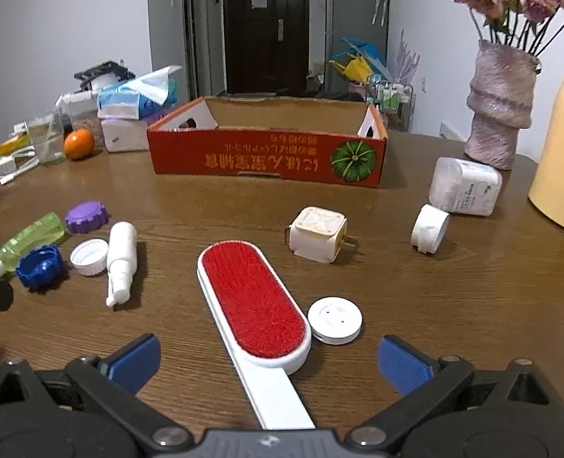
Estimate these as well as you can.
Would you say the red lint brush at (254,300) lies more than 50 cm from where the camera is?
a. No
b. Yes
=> a
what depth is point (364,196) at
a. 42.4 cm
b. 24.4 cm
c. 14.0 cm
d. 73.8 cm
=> a
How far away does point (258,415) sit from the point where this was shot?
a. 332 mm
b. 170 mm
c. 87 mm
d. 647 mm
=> b
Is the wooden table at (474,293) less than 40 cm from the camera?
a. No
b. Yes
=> b
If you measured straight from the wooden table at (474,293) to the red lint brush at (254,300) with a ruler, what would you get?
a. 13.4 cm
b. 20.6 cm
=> b
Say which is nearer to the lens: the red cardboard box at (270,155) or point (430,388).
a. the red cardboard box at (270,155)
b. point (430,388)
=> b
